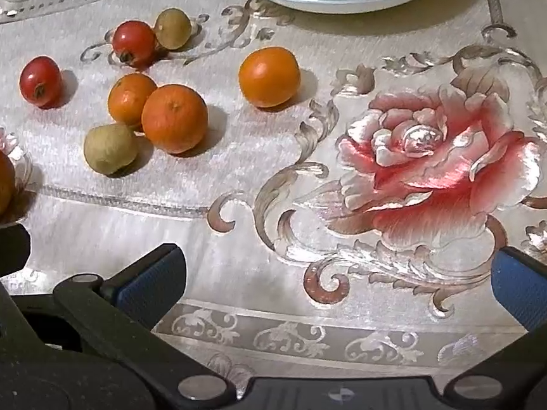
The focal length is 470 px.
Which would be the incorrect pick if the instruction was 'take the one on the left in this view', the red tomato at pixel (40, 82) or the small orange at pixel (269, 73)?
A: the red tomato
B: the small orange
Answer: B: the small orange
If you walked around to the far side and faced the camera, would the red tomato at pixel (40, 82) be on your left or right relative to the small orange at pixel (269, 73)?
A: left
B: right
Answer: B: right
